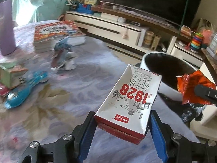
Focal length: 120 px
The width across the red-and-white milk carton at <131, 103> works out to 44 mm.
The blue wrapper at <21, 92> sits 159 mm from the camera.
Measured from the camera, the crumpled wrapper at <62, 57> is 236 mm away.
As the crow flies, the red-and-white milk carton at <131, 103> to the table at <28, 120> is 162 mm.
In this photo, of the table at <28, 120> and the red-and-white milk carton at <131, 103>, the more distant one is the table.
